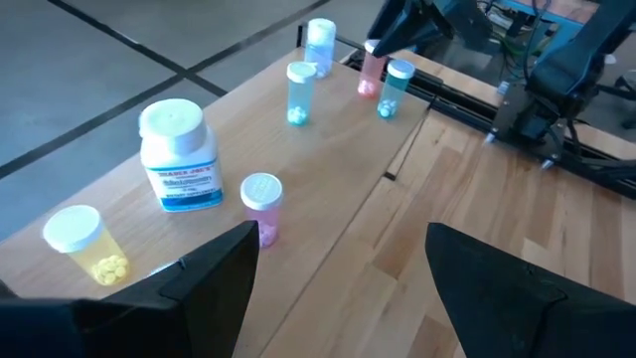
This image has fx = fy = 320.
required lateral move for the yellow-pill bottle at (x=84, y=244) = Left.
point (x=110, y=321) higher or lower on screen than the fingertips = Lower.
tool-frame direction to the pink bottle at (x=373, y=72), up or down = Up.
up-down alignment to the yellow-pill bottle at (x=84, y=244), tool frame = Down: 1.5 in.
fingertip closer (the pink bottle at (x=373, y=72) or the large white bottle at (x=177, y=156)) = The large white bottle.
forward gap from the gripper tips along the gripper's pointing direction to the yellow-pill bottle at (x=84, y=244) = 2.2 in.
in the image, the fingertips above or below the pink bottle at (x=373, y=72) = Below.
